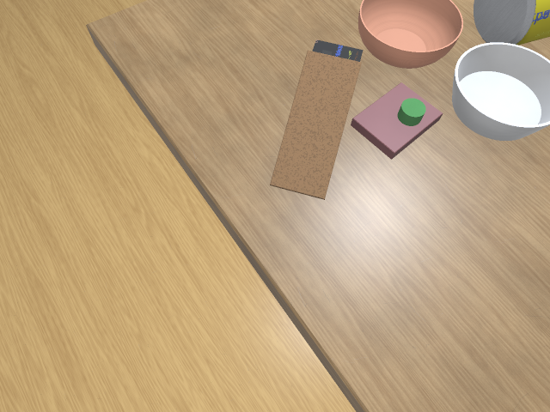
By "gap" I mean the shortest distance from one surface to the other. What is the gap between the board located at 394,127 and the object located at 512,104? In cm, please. About 1.4 centimetres
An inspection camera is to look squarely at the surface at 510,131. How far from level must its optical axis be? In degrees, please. About 17 deg
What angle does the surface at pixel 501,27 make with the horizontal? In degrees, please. About 90 deg
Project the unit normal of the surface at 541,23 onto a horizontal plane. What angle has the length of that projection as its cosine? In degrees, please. About 10 deg
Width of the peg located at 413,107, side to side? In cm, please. About 2.1 centimetres
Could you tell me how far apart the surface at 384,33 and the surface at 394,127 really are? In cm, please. About 12.6 centimetres
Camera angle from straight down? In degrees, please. About 28 deg
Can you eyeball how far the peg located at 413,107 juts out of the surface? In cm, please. About 1.2 centimetres
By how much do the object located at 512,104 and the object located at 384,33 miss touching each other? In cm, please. About 1.2 centimetres
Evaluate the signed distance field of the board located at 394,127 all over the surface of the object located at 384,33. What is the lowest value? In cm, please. About 1.4 centimetres
